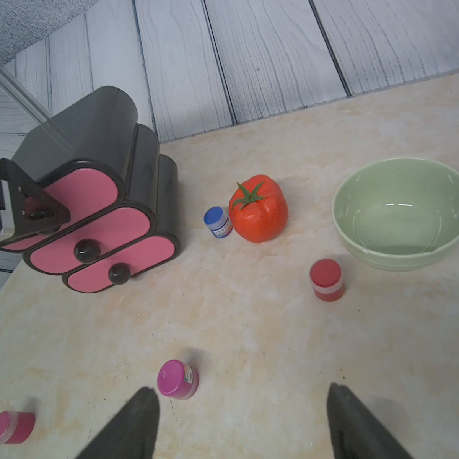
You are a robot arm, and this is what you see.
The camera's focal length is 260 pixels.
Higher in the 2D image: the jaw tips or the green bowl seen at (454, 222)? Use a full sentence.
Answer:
In the 2D image, the green bowl seen at (454, 222) appears higher than the jaw tips.
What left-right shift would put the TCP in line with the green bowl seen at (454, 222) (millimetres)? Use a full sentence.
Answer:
The side offset from the fingertips to the green bowl seen at (454, 222) works out to 183 millimetres to the right.
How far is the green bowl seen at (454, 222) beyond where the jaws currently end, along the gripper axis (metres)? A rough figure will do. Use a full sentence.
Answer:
Looking down the gripper's axis, the fingertips are behind the green bowl seen at (454, 222) by 0.15 metres.
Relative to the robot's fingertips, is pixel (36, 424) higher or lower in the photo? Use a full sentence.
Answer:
In the photo, pixel (36, 424) appears lower than the robot's fingertips.
